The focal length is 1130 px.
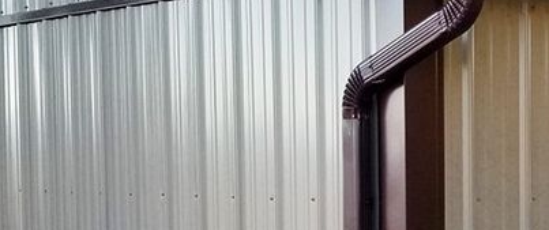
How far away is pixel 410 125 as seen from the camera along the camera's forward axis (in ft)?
10.7

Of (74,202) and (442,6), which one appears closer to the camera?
(442,6)

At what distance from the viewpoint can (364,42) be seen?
3.31 meters

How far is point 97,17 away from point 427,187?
174 cm

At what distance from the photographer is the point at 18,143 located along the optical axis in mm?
4918

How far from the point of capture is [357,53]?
3.34m

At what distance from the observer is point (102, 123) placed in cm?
444

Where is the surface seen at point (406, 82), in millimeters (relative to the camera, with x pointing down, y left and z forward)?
(-94, -380, 3237)

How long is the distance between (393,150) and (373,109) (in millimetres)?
133

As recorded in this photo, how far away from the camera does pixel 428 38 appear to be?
3.06 m

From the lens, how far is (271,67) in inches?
144

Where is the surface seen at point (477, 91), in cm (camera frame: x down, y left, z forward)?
(-7, -62, 342)

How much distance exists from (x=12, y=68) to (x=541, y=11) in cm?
241

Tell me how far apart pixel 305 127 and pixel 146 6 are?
0.96m

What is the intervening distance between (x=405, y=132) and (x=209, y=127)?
0.91m

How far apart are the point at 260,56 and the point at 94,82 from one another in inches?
40.0

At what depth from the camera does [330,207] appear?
3.45 meters

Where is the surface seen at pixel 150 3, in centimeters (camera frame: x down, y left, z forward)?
(-41, 45, 417)

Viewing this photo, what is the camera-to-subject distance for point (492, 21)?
11.4ft

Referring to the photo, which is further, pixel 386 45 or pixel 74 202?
pixel 74 202
